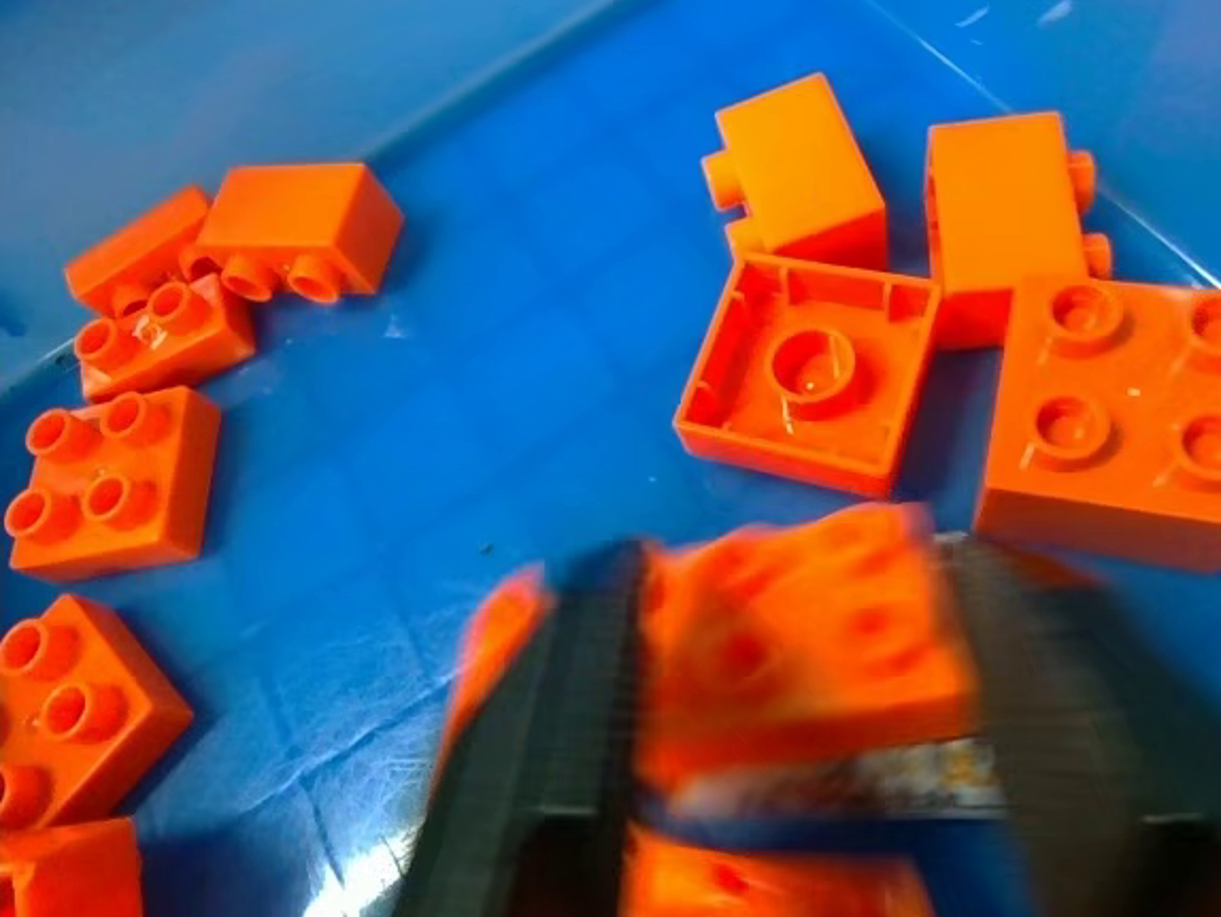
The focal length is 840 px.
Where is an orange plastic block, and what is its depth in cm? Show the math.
Location: (1136, 420)
Endpoints: (1118, 557), (1163, 288)
Size in the image = sqrt((1163 - 1118)^2 + (557 - 288)^2) = 273 px
Physical size ≈ 3.6 cm
Distance = focal length * physical size / size in the image = 840 * 3.6 / 273 = 11.1 cm
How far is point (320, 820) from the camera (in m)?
0.128
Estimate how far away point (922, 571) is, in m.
0.103
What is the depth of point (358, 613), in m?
0.139
